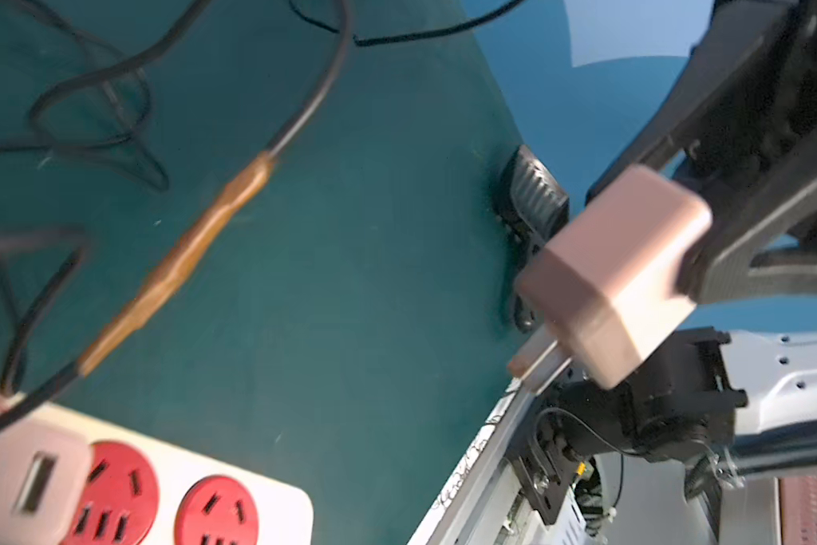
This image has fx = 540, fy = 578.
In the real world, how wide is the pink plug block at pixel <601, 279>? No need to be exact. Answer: about 2 inches
